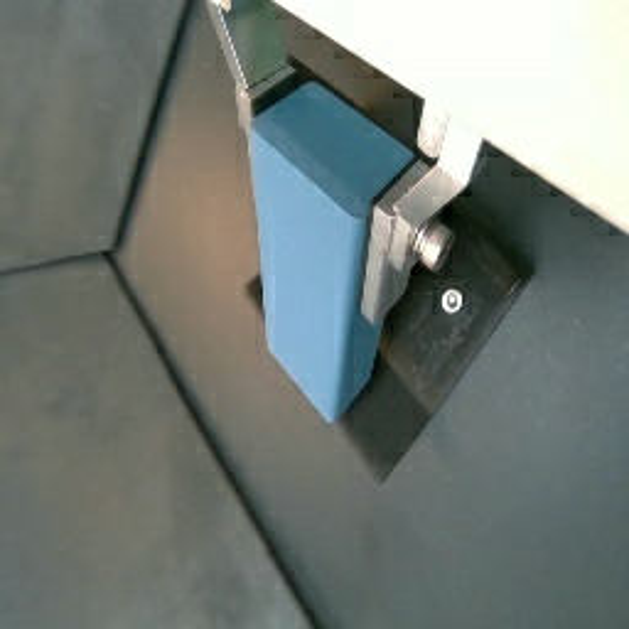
d(the spot at pixel 124,296, the spot at pixel 261,583) (centimeters): 23
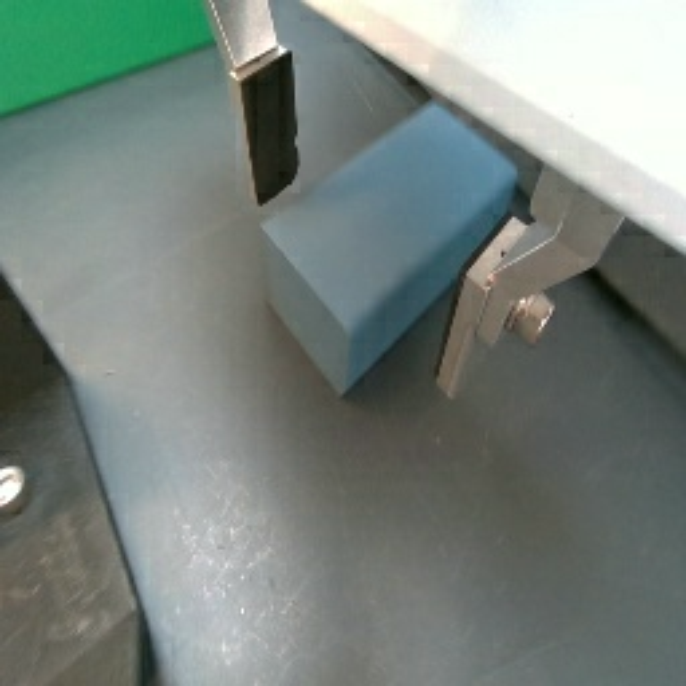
d(the spot at pixel 304,213, the spot at pixel 325,497) (centimeters): 8
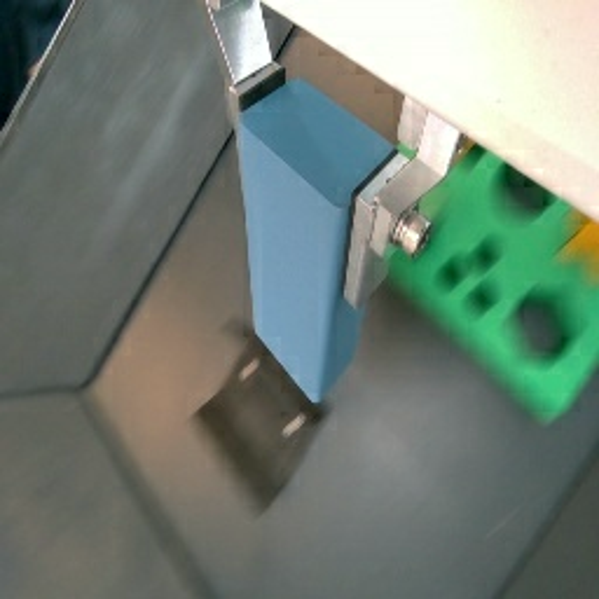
d(the spot at pixel 29,483, the spot at pixel 263,354) (centimeters): 32
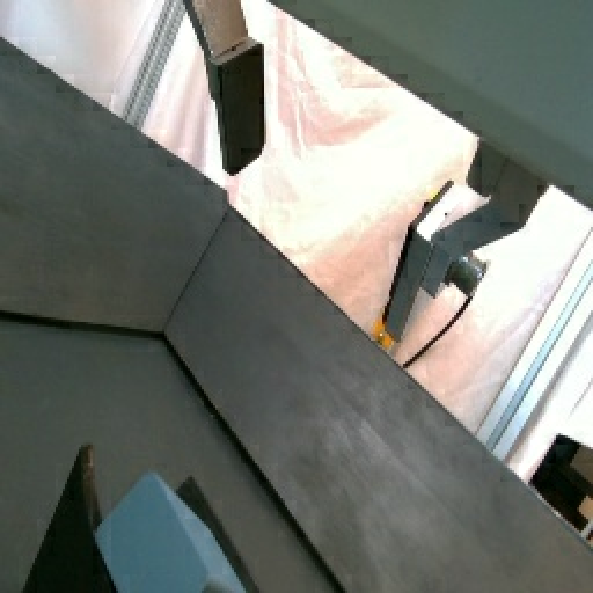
d(the spot at pixel 462,237, the spot at pixel 397,149) (centimeters): 57
